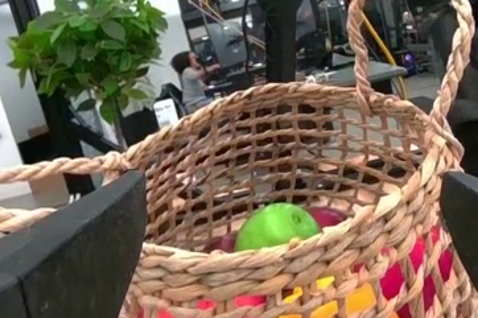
(1) In the camera view, which horizontal direction from the basket near (312, 144) is the gripper in?
Solution: Left
(2) In this shot, which object is farther from the gripper's fingertips, the green apple near (280, 223) or the red apple near (326, 215)?
Solution: The red apple
(3) Picture-wise, does getting the basket near (312, 144) to the green apple near (280, 223) require moving it down or up?
Solution: Down
